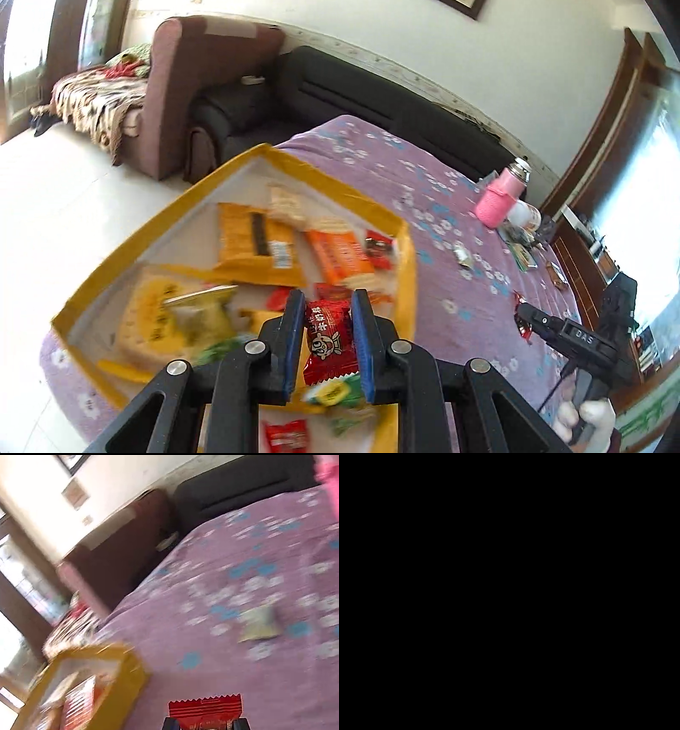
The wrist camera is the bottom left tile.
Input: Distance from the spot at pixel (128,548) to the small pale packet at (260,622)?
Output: around 142.9cm
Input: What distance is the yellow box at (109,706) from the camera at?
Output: around 25.5cm
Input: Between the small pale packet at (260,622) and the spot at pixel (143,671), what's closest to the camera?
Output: the small pale packet at (260,622)
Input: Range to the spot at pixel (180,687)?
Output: around 25.6cm
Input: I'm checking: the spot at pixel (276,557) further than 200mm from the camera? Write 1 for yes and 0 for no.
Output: 1
